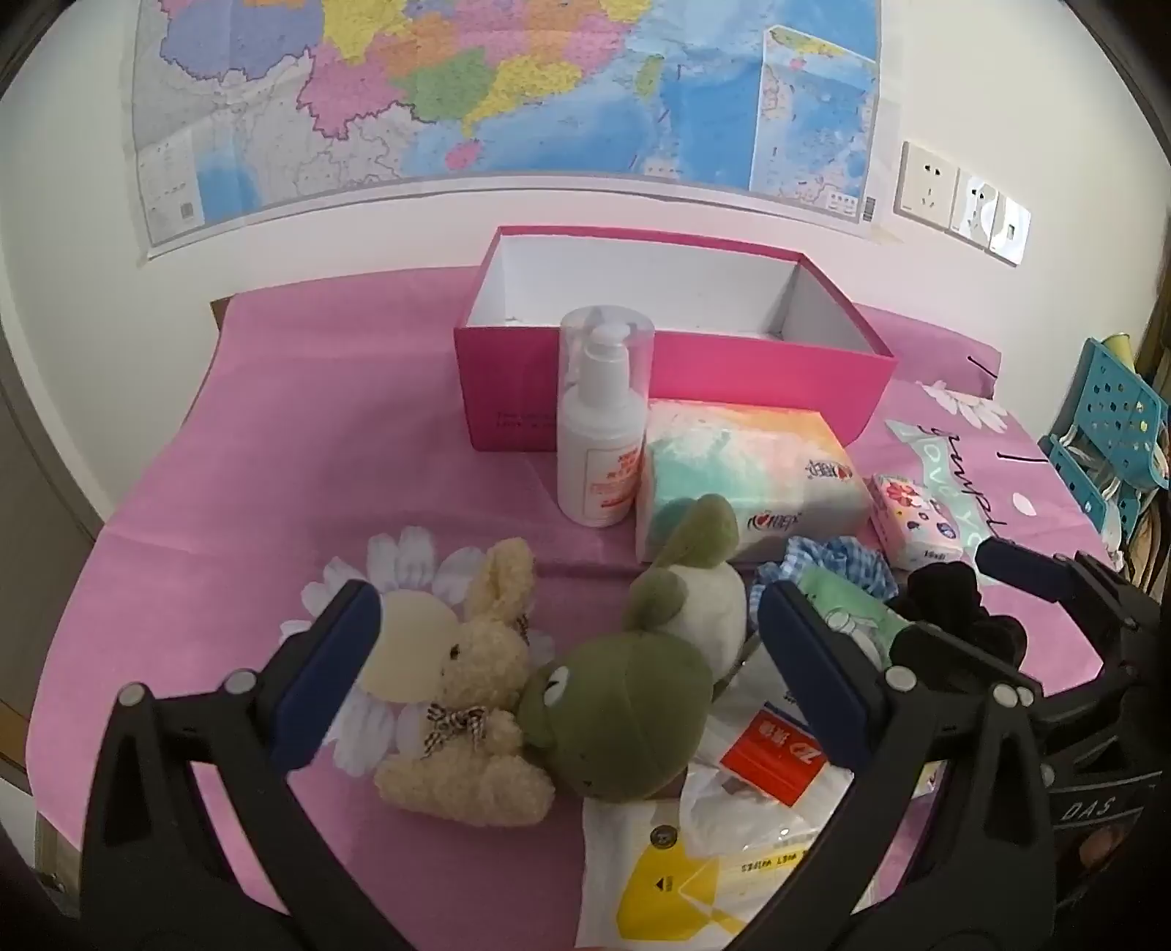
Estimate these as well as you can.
If the image were spun a whole turn in its own plane, would the tissue pack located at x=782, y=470 lie to the right or left of the white bottle located at x=599, y=414?
A: right B: left
A
Once the picture is given a quarter turn to the left, is the white bottle located at x=599, y=414 positioned higher or lower than the tissue pack?
A: higher B: lower
B
